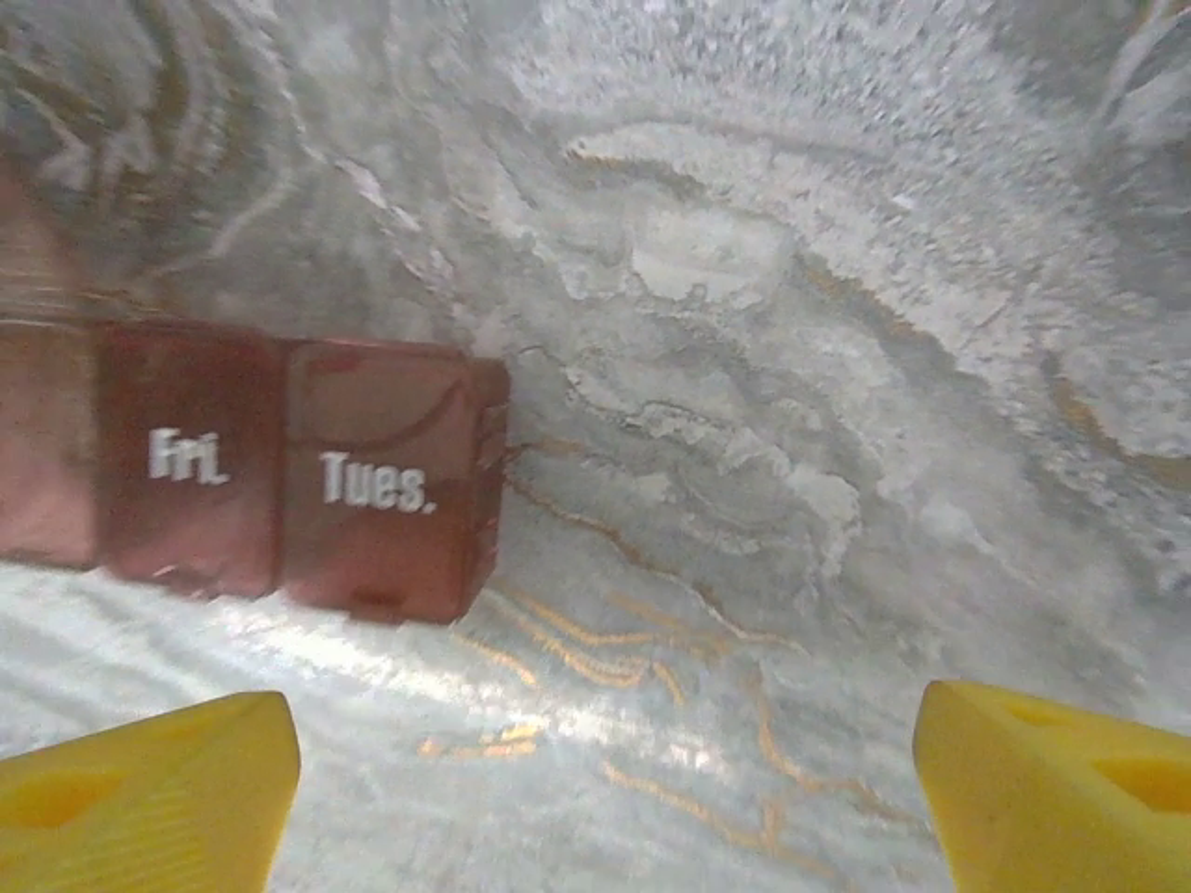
From the image, the width of the reddish-brown pill box located at (298, 475) is estimated at three centimetres.
In camera coordinates, the reddish-brown pill box located at (298, 475) has a depth of ten centimetres.
